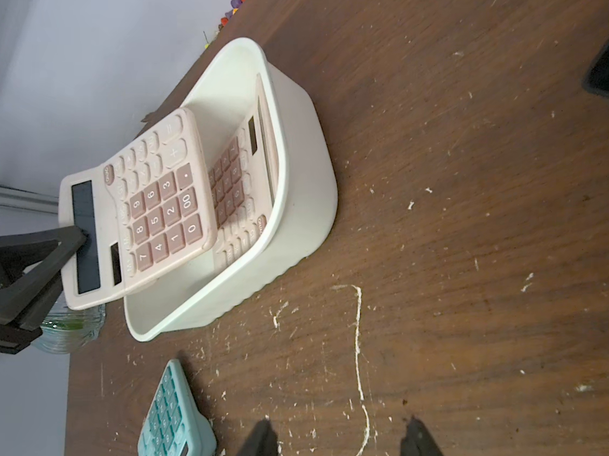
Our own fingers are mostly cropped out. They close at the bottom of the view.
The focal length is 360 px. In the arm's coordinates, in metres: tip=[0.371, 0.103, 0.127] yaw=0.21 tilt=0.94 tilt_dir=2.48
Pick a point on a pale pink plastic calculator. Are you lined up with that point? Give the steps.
Pale pink plastic calculator: at (151, 204)
Where the gripper would land if lowered straight down: (494, 385)
Error right in the picture: about -0.211 m
Error up in the picture: about 0.106 m
Picture right, in the arm's axes = (cos(yaw), sin(yaw)) = (cos(0.21), sin(0.21)) = (0.978, 0.208)
Picture up, in the arm's axes = (-sin(yaw), cos(yaw)) = (-0.208, 0.978)
Move = error right * picture right + error up * picture up = -0.211 * (0.978, 0.208) + 0.106 * (-0.208, 0.978) = (-0.228, 0.060) m
Goal = tip + move = (0.371, 0.103) + (-0.228, 0.060) = (0.143, 0.163) m
Length of the move = sqrt((-0.228)^2 + 0.060^2) = 0.236 m
Lined up (within 0.02 m)? 0.236 >= 0.02, so no
